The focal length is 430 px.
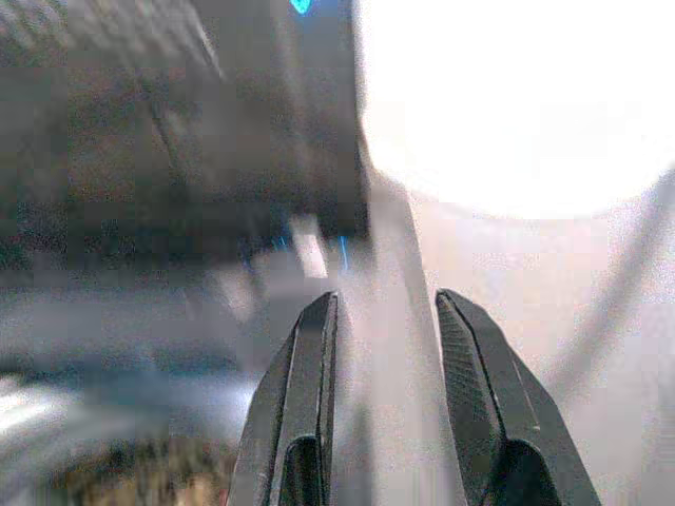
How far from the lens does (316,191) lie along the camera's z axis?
0.787 feet

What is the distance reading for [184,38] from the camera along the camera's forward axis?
0.214 meters

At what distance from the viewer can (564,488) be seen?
0.202ft

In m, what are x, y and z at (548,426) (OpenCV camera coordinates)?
(0.034, 0.029, 0.069)

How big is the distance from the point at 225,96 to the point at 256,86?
0.019m

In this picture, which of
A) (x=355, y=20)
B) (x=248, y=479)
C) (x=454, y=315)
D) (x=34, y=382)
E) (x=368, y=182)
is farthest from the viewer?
(x=34, y=382)

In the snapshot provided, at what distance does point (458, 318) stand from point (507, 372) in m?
0.019

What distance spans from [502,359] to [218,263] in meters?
0.206

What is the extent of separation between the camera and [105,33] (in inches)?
8.60

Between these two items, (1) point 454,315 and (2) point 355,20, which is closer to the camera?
(1) point 454,315

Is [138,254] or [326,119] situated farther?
[138,254]

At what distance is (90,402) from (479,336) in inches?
16.30

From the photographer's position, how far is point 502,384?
0.247 feet

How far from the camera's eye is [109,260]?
0.885ft

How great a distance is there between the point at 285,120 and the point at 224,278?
101 millimetres

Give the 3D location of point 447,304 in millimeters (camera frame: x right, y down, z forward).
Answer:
(26, 14, 103)

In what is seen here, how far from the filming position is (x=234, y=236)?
10.06 inches

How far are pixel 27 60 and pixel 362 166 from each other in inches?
7.57

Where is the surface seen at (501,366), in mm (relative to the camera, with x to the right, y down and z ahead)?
(30, 22, 79)

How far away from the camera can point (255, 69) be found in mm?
215

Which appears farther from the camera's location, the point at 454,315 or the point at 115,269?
the point at 115,269

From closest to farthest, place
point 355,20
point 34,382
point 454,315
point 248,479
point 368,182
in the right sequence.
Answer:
point 248,479 < point 454,315 < point 355,20 < point 368,182 < point 34,382

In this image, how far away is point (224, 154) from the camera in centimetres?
24.3
